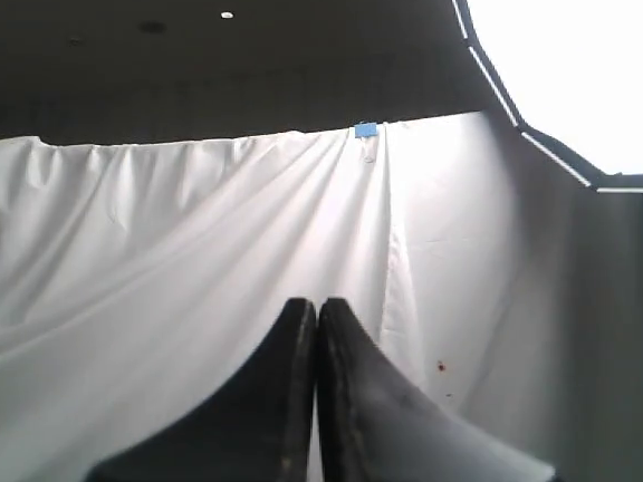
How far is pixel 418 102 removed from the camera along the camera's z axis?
8.520 ft

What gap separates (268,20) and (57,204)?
1.472 m

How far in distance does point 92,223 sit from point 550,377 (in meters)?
1.051

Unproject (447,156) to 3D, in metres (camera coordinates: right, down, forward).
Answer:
(0.285, -0.192, 1.248)

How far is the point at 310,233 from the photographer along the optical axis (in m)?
1.214

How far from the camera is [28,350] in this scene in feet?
4.048

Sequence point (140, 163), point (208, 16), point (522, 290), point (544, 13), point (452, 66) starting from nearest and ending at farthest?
1. point (544, 13)
2. point (522, 290)
3. point (140, 163)
4. point (208, 16)
5. point (452, 66)

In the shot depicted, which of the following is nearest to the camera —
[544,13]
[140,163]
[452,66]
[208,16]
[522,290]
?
[544,13]

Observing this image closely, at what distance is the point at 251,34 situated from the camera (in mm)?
2487

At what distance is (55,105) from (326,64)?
1.547 metres

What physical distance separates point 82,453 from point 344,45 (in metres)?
2.040

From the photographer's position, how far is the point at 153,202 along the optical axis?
127.5 cm

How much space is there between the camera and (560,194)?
47.67 inches

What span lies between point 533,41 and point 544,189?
0.339 meters

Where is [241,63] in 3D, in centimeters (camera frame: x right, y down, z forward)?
(-40.3, -90.0, 273.4)

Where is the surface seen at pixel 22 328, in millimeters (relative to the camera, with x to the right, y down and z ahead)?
(-662, 193, 1229)

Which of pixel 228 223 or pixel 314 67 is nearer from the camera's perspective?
pixel 228 223

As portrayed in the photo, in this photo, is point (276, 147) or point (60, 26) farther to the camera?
point (60, 26)

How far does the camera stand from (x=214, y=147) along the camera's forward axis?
50.76 inches

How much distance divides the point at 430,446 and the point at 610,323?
4.109 ft

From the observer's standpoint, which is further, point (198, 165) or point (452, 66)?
point (452, 66)

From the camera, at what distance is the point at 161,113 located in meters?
2.884

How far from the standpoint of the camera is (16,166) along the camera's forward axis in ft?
4.237
